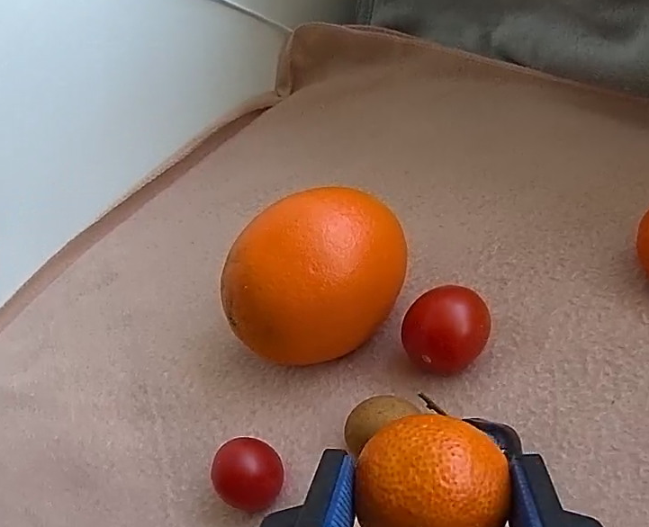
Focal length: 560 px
Pixel column 543, row 334 or pixel column 519, row 66: which one is farther away from the camera? Tell me briefly.
Answer: Looks like pixel column 519, row 66.
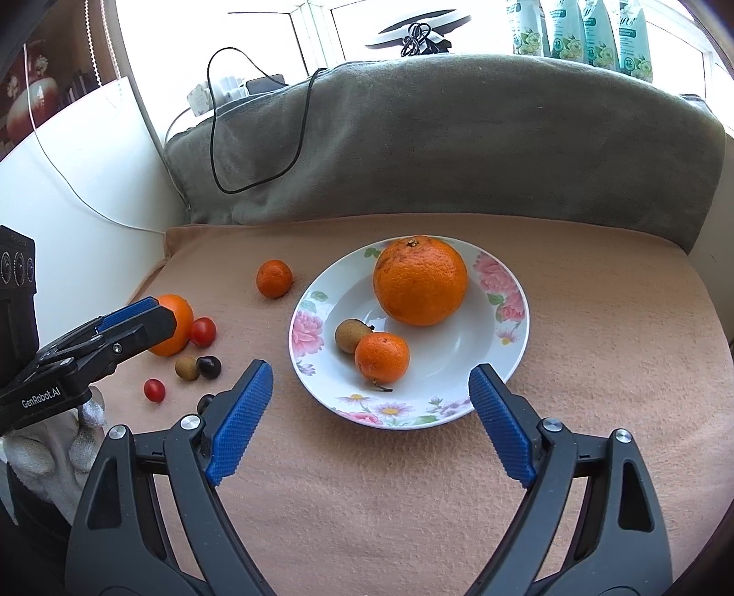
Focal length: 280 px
Pixel column 471, row 479 or pixel column 586, row 187: which one is farther away from the camera? Tell me briefly.
Answer: Looks like pixel column 586, row 187.
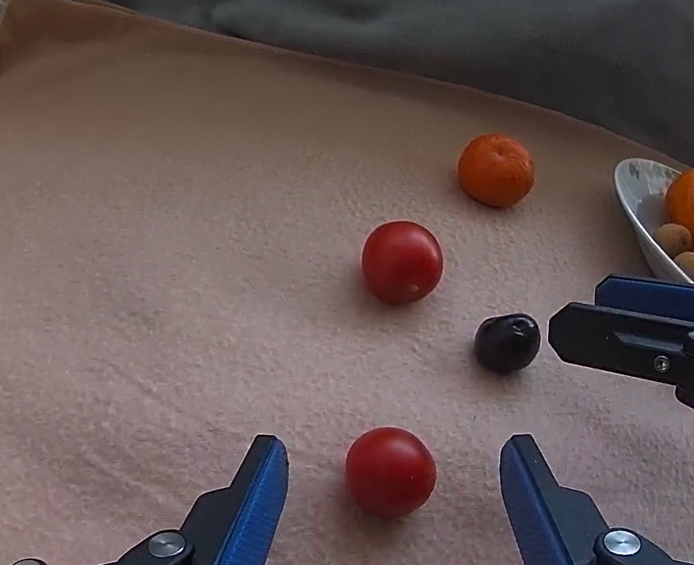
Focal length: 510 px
Pixel column 440, row 107 or pixel column 180, row 82: which one is farther away from the camera? Tell me briefly.
Answer: Looks like pixel column 440, row 107.
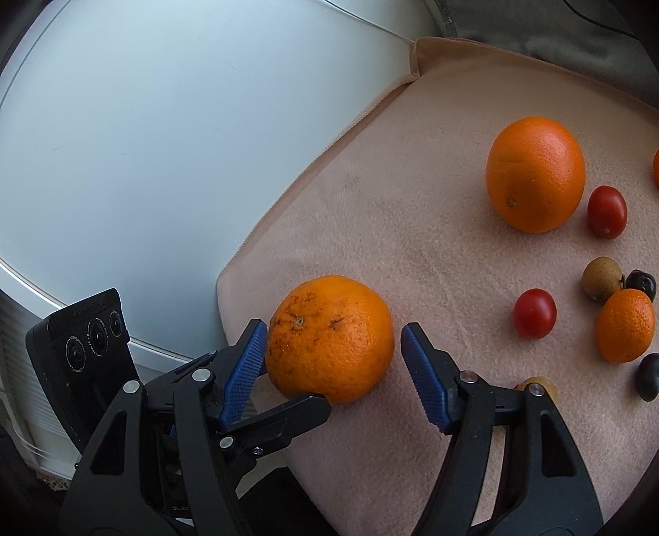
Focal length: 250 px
Pixel column 545, row 276 or pixel column 194, row 113: which one is farther away from the camera? Tell me briefly.
Answer: Looks like pixel column 194, row 113.
